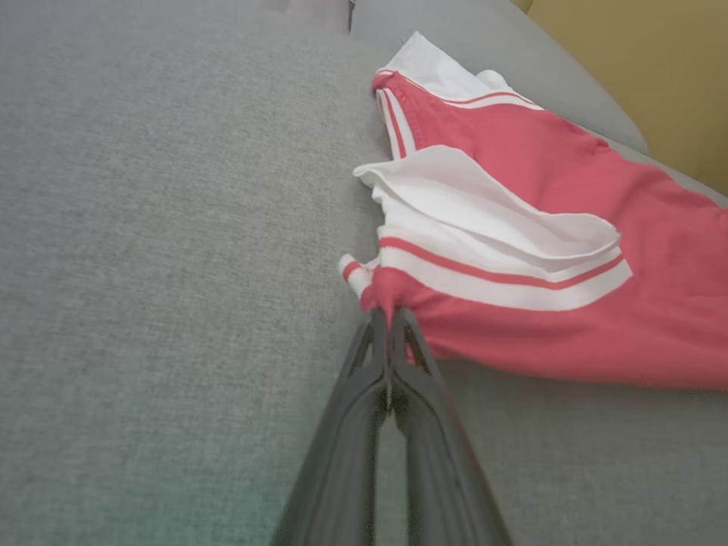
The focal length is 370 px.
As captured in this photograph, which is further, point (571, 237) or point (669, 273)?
point (669, 273)

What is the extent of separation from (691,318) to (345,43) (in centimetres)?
32.7

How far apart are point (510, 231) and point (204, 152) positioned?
15.1cm

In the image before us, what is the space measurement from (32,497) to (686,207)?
41.0 cm

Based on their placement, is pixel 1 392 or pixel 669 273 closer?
pixel 1 392

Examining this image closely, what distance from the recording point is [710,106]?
0.627 meters

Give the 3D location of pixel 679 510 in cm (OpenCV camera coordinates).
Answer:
(13.8, 10.4, 14.3)

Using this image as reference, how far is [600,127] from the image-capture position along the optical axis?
613 mm

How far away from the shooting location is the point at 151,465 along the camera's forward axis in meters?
0.101

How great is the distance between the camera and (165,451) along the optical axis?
0.341 feet

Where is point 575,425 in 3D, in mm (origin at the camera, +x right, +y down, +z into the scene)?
(90, 65, 149)

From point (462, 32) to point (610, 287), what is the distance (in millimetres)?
600

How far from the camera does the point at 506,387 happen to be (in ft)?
0.492

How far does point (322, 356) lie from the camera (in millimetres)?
134

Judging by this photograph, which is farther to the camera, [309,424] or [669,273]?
[669,273]

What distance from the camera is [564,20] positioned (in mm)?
1134

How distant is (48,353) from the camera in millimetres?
109

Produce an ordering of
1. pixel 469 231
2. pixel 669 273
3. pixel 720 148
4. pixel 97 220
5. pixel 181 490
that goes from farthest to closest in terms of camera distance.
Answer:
1. pixel 720 148
2. pixel 669 273
3. pixel 469 231
4. pixel 97 220
5. pixel 181 490

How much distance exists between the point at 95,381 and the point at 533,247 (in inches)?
7.27

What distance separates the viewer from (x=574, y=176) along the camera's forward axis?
25.9cm

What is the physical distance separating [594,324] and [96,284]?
7.79 inches

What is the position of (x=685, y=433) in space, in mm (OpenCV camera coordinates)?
(159, 80, 166)

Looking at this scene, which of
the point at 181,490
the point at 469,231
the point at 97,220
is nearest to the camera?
the point at 181,490
